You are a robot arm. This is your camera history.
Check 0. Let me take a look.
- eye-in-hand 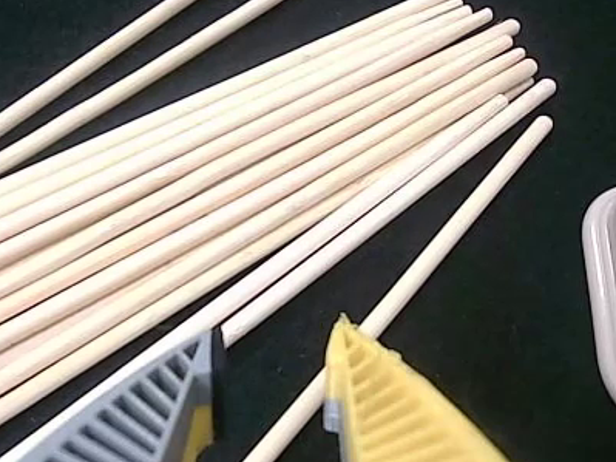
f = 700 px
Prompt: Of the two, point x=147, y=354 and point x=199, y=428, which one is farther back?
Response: Point x=147, y=354

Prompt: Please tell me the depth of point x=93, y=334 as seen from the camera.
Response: 17.6 cm

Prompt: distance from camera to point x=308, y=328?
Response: 18.6 cm

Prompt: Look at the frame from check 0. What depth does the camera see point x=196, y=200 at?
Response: 19.3 cm

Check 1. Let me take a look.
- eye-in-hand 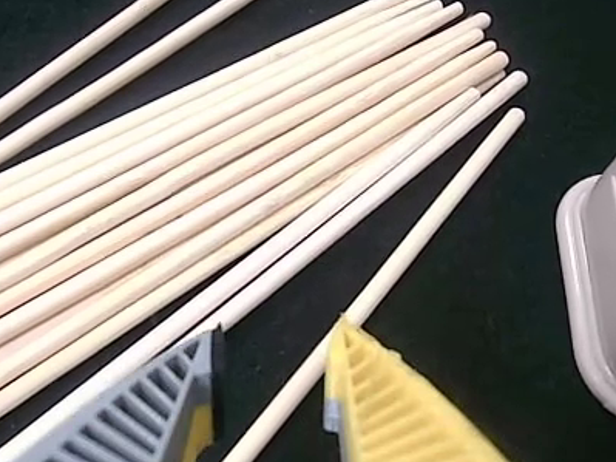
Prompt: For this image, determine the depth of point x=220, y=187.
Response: 19.5 cm

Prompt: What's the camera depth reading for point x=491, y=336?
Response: 19.0 cm

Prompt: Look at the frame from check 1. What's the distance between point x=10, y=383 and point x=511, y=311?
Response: 13.2 cm

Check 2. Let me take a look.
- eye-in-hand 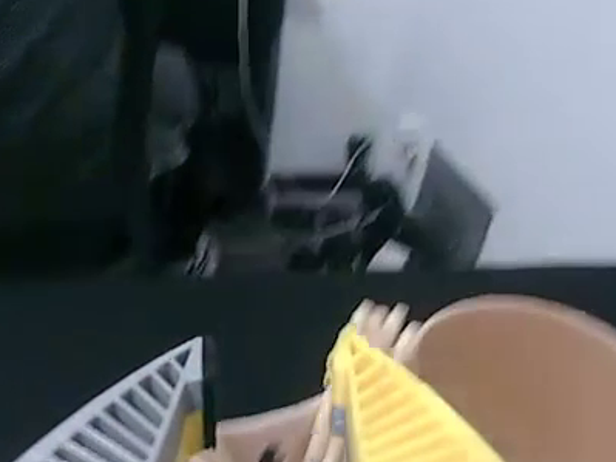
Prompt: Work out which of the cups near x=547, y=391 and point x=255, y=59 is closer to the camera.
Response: The cups near x=547, y=391

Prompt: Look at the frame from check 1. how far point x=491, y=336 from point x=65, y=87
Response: 14.4 cm

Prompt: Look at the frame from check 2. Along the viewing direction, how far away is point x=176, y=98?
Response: 102.5 cm

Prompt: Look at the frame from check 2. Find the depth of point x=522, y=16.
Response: 112.3 cm

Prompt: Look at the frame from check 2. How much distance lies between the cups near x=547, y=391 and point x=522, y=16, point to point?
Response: 99.3 cm

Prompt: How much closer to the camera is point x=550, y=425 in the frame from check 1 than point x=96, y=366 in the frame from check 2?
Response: 25.7 cm

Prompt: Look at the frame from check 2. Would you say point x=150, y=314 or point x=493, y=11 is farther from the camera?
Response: Point x=493, y=11

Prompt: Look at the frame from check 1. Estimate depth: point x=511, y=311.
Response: 19.4 cm

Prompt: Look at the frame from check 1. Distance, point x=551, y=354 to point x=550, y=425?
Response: 1.8 cm

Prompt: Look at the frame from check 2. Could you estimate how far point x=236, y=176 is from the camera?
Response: 167.9 cm

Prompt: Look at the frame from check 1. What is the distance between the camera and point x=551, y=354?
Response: 18.9 cm

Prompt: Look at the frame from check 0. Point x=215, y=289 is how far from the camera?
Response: 18.7 cm

